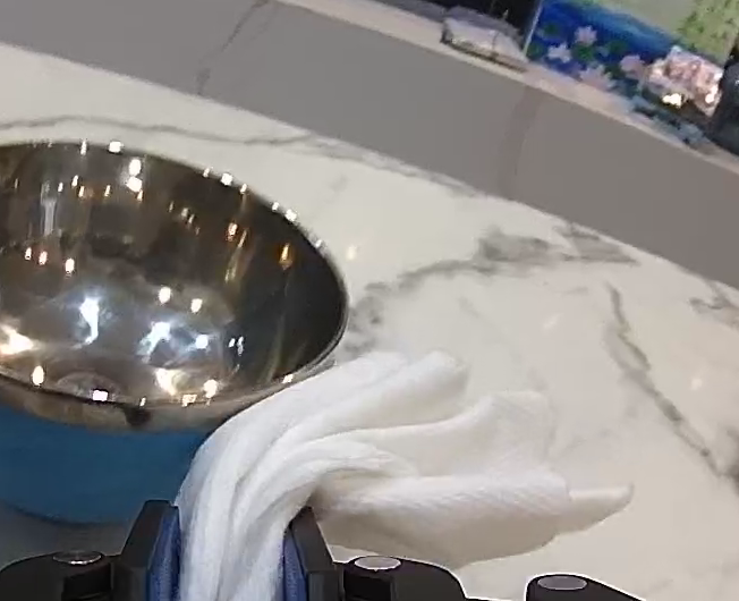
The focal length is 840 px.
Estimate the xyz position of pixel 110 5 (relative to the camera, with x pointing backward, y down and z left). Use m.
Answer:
(-1.385, -0.526, 0.442)

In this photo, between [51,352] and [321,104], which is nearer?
[51,352]

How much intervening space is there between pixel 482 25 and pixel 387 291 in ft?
4.276

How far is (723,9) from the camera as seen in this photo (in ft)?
4.887

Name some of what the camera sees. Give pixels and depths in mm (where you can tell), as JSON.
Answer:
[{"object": "crumpled white cloth", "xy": [404, 455]}, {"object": "blue outer shell", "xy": [53, 455], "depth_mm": 173}]

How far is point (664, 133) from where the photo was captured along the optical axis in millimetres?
1419

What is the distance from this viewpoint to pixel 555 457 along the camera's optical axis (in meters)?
0.327

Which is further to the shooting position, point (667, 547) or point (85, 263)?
point (667, 547)

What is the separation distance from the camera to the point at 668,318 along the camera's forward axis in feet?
1.584

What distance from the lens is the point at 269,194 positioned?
445 mm

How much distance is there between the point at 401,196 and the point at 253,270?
0.929 ft

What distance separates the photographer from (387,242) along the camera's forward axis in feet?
1.447

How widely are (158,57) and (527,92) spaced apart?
643 millimetres

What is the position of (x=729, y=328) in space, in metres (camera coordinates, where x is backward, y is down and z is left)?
(-0.502, 0.016, -0.228)

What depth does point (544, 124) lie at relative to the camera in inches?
55.55

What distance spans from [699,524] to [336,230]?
0.746 ft

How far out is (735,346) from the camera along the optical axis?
0.485m

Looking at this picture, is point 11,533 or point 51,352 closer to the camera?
point 11,533
